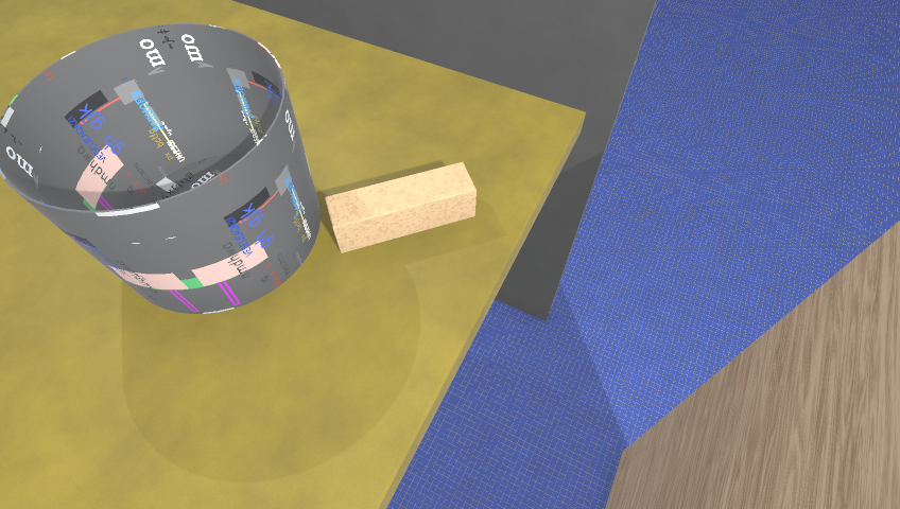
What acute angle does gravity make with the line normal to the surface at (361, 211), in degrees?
About 0 degrees.
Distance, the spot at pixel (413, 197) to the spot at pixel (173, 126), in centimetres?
About 21.2 cm.
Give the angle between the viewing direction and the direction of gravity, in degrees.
About 33 degrees.
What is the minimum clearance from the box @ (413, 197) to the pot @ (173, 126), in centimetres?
About 0.9 cm.
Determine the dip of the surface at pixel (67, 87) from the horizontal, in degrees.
About 88 degrees.
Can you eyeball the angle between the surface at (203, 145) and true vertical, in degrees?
About 3 degrees.
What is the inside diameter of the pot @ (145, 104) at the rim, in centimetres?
About 16.7 cm.
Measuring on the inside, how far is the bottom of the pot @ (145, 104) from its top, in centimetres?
About 12.2 cm.
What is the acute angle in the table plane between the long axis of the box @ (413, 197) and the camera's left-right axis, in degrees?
About 19 degrees.
